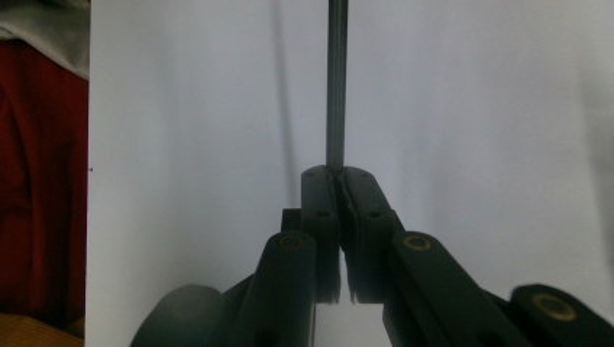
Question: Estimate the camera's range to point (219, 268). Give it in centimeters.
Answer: 18.5 cm

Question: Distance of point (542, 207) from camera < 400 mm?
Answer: yes

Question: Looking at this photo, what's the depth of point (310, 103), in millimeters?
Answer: 191 mm

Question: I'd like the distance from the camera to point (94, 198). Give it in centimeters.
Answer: 19.0 cm

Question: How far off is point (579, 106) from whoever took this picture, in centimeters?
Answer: 18.6 cm

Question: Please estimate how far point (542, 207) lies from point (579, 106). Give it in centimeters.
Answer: 6.5 cm

